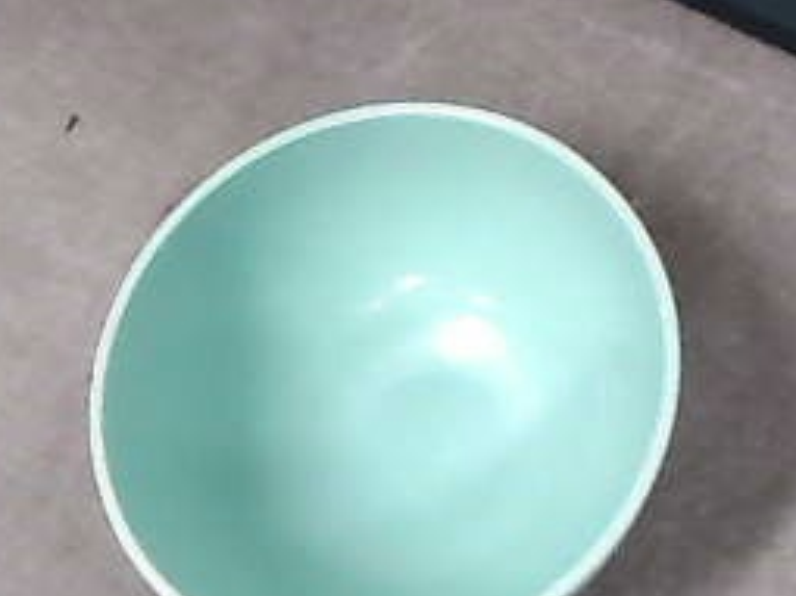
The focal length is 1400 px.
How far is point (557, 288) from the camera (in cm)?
31.3
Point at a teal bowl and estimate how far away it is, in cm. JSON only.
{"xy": [385, 391], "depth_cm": 33.3}
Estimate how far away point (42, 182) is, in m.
0.389
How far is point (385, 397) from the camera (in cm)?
33.3
